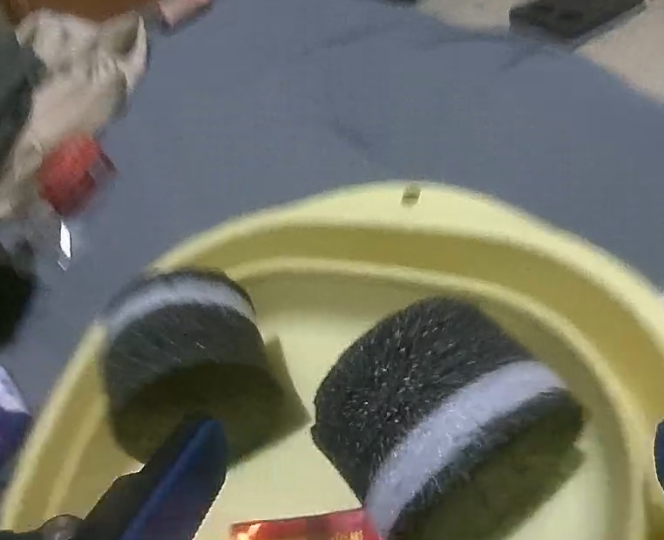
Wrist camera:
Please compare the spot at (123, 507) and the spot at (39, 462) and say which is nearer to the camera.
The spot at (123, 507)
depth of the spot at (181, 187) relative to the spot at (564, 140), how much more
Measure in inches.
4.1 inches
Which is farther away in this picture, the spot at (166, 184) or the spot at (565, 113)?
The spot at (166, 184)
